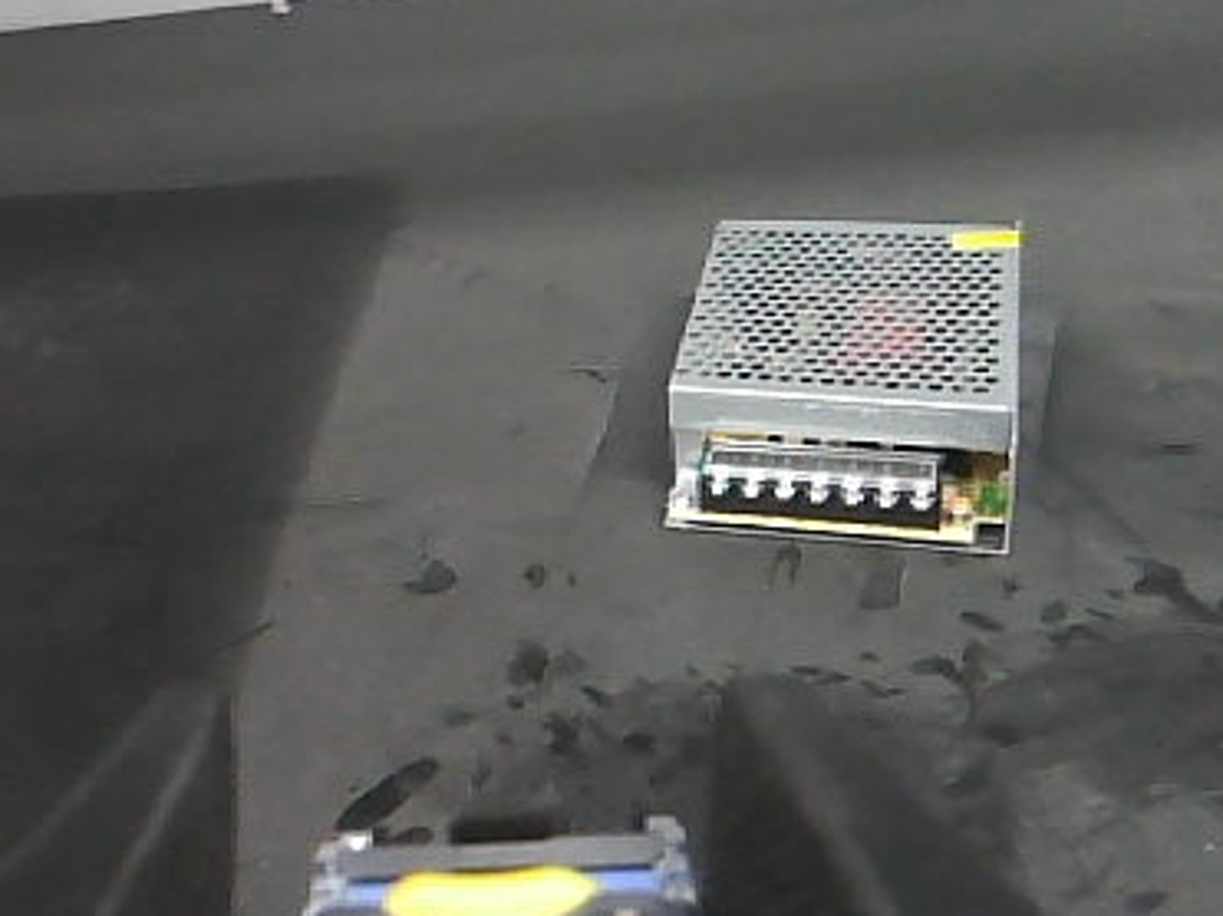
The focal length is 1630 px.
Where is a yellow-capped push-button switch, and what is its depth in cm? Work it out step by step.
Position in the image: (469, 904)
Edge pixels: (384, 907), (588, 900)
Span in the image = √((588 − 384)² + (907 − 900)²) = 204 px
Actual span ≈ 1.1 cm
Depth = focal length × actual span / span in the image = 1630 × 1.1 / 204 = 8.8 cm
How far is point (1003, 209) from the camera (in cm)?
63.1
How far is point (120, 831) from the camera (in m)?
0.09
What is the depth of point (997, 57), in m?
0.75
